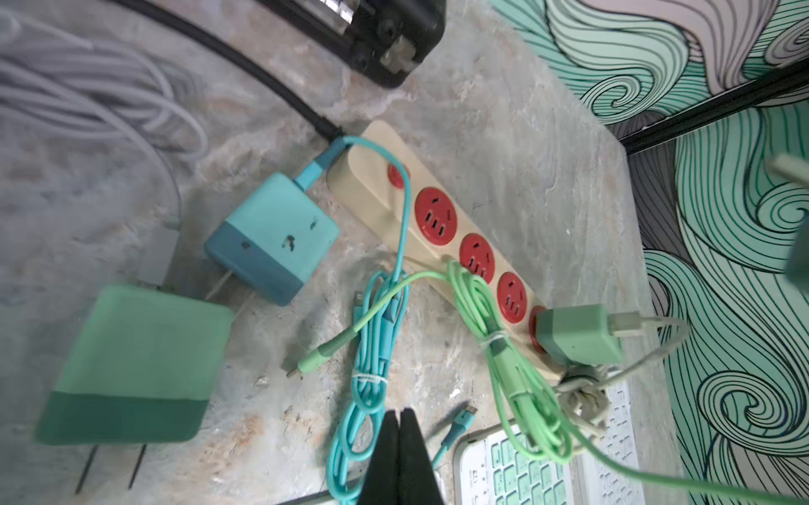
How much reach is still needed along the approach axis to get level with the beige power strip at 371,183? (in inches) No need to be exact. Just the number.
4
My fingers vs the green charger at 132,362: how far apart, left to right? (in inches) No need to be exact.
left by 4
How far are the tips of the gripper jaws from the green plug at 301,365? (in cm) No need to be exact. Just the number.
7
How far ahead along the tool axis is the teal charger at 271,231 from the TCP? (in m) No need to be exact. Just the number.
0.06
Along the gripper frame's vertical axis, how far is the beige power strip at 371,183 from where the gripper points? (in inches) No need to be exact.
up by 2
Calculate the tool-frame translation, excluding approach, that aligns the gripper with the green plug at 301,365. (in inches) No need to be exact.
left by 2, then down by 1
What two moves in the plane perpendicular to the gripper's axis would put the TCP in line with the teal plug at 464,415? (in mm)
right by 47, then down by 97
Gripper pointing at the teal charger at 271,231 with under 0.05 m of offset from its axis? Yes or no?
no
